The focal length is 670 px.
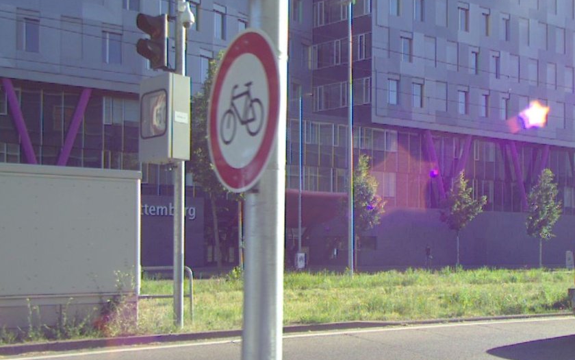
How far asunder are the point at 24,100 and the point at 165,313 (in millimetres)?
38015

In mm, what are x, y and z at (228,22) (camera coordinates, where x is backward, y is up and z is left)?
(-2640, 571, 223)

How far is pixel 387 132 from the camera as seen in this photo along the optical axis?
197 feet

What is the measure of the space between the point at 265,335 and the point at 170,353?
1845 millimetres

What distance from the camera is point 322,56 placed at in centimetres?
238

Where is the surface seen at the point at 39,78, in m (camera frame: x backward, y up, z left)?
(-45.24, 6.30, 16.24)

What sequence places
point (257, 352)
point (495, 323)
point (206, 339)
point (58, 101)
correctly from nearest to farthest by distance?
point (257, 352) → point (206, 339) → point (495, 323) → point (58, 101)

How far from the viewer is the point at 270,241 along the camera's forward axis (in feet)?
185

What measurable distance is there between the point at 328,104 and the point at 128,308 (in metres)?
7.68

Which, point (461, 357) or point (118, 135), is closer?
point (461, 357)

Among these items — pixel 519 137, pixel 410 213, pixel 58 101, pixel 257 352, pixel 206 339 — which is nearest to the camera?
pixel 257 352

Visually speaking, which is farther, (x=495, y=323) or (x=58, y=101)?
(x=58, y=101)

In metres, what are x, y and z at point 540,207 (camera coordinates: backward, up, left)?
(-52.78, -2.09, -19.98)

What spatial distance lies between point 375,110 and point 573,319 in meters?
47.8

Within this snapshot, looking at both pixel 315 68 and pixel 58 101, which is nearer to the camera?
pixel 315 68

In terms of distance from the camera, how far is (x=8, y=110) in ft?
145

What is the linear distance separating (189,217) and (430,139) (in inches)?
965

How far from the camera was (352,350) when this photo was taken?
27.4 ft

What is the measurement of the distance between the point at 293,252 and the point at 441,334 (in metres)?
30.3

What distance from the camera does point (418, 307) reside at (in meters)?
12.5

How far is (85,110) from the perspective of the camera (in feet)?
155

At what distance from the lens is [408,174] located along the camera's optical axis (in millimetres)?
60824

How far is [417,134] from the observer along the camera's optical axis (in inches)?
2417
